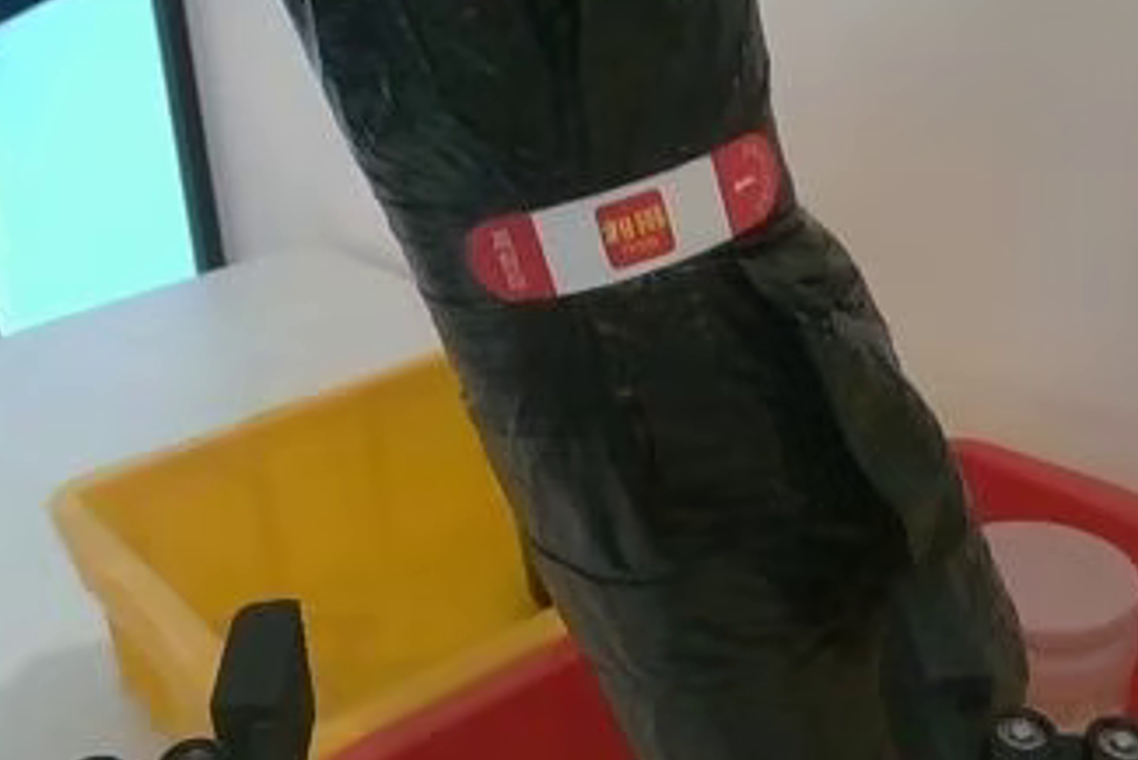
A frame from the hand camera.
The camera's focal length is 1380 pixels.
### Can u tell how long the red-and-white sticker is
I need it in millimeters.
About 38 mm.

### How wide is the red-and-white sticker, so I know how far to open the claw? I need it in millimeters.
roughly 10 mm

